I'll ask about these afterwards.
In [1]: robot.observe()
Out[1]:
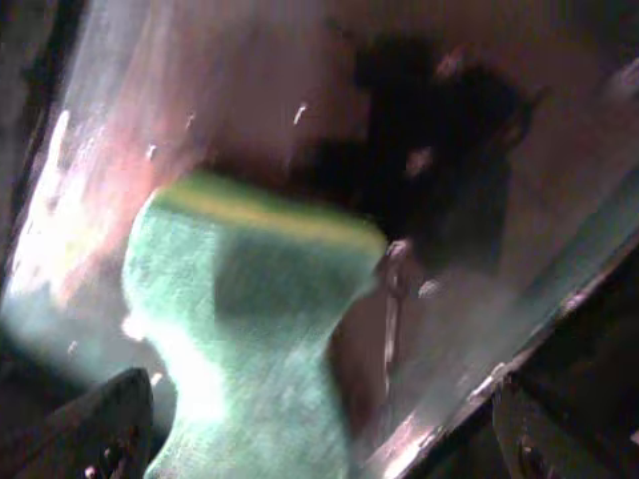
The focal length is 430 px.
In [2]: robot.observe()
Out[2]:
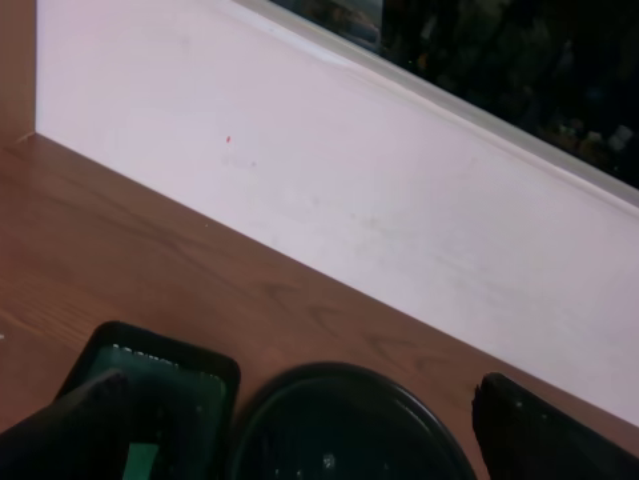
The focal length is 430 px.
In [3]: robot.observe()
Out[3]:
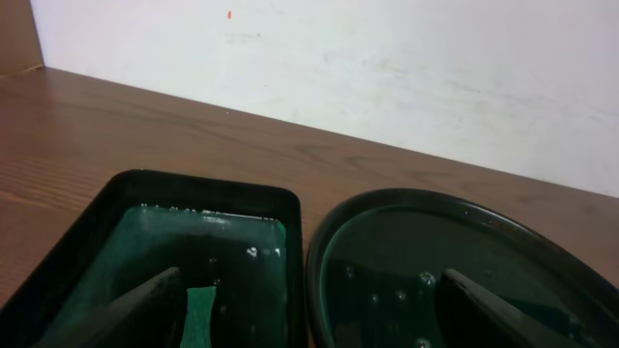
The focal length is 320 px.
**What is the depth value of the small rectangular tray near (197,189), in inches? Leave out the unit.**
13.3

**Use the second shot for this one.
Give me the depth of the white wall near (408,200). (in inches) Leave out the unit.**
27.7

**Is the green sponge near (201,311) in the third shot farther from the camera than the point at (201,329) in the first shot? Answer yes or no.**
Yes.

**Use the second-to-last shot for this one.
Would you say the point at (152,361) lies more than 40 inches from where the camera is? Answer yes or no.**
No.

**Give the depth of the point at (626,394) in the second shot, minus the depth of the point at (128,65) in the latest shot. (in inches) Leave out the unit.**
9.5

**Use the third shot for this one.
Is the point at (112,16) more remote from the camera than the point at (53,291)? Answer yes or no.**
Yes.

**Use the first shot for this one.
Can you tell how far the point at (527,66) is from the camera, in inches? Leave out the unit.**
4.3

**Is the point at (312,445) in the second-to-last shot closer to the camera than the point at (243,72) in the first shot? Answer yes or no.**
No.

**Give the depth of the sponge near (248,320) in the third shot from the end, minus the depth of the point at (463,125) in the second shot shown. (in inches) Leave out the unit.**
-19.8

